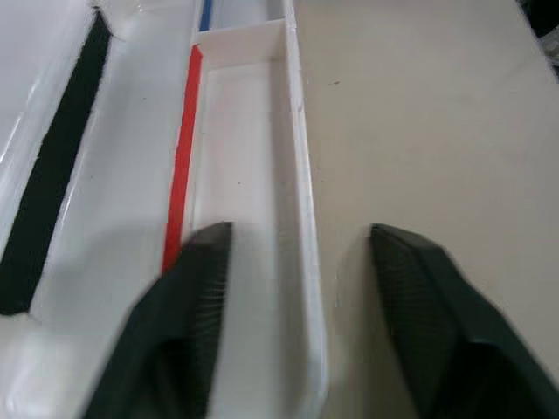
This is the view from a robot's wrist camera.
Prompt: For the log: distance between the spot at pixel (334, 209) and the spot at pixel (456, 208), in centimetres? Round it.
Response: 4 centimetres

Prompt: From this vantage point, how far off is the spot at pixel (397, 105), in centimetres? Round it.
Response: 13 centimetres

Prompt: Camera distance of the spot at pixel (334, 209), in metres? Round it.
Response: 0.11 metres

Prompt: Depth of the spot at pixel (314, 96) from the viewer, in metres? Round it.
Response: 0.13 metres

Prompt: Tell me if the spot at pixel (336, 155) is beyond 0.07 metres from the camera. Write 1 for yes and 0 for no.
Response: 1

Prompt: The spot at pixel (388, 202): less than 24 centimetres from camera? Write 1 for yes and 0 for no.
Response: 1

